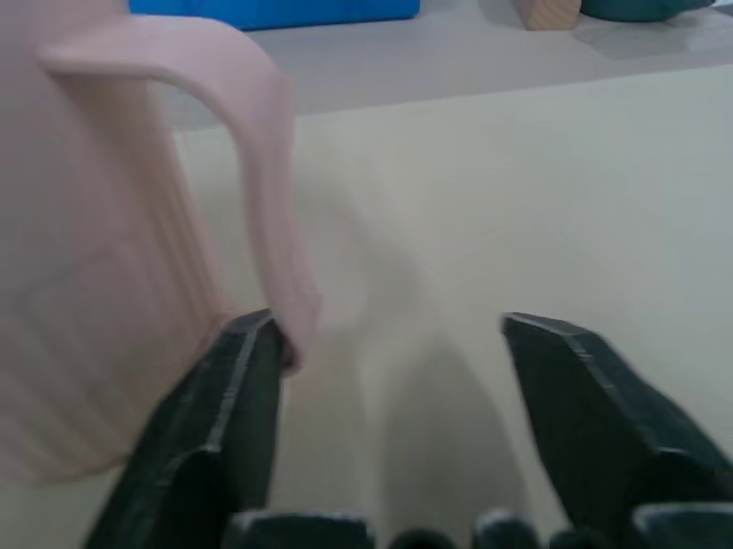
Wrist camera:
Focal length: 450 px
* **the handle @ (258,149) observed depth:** 7 cm
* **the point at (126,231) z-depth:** 8 cm
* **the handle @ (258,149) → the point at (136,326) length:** 4 cm
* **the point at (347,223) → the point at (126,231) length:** 10 cm
